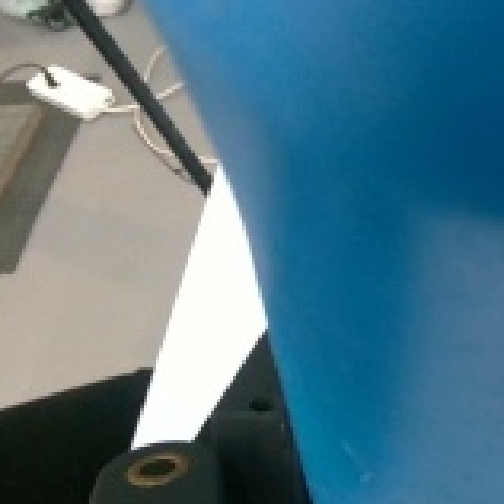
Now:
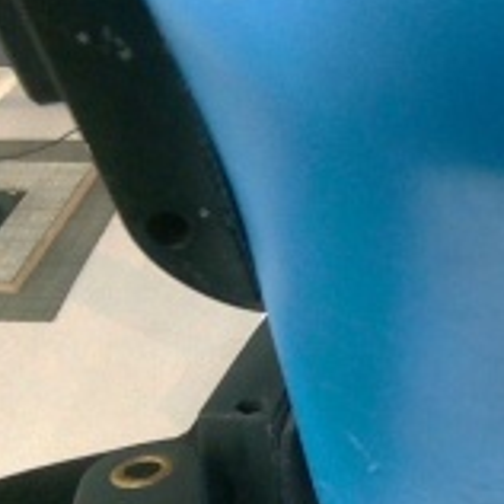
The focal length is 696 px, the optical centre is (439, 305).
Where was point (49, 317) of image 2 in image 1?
[9, 269]
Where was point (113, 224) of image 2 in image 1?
[65, 167]
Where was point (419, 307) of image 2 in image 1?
moved
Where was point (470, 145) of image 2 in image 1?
moved
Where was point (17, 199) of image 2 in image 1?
out of view
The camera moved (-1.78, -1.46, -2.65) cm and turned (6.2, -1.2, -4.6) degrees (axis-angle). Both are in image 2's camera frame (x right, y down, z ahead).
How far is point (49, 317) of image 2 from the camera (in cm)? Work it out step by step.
Same point in image 1: (9, 269)
Lens distortion: small
Without the rotation = (9, 269) rotated by (-6.2, 1.2, 4.6) degrees = (31, 311)
Parallax in x = 31 - 49 = -18 px
Pixels from centre = 31 - 439 = -408 px
Depth = (focal length * move right - pixels from centre * move ahead) / parallax = (696 * (-1.78) - (-408) * (-2.65)) / (-18) = (-1238.88 - 1081.2) / (-18) = -2320.08 / (-18) = 128.9 cm
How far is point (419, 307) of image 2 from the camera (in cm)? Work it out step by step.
Same point in image 1: it moved, so can't triangulate
Estimated depth ~ 4.7 cm
